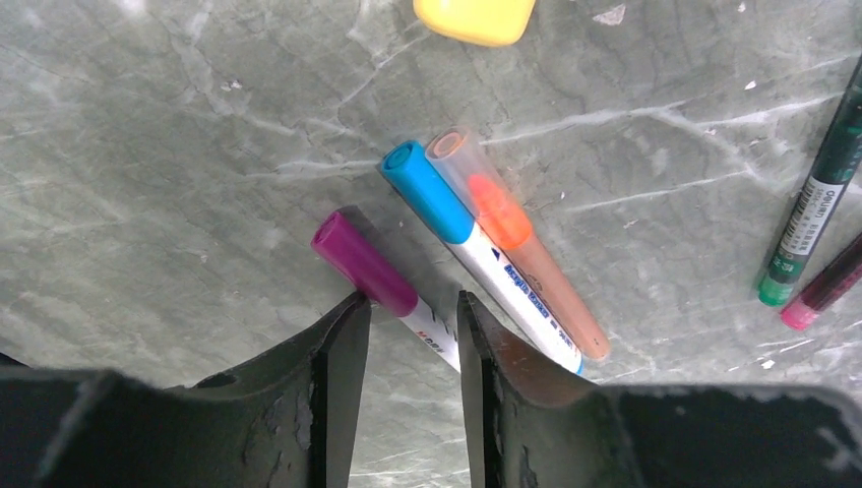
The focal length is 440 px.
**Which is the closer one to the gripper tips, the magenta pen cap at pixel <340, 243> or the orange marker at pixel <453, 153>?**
magenta pen cap

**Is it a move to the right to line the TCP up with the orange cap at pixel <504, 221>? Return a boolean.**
true

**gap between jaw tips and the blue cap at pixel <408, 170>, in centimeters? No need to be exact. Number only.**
5

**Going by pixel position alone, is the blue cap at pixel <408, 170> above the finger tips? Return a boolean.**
true

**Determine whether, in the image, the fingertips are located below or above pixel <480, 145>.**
below

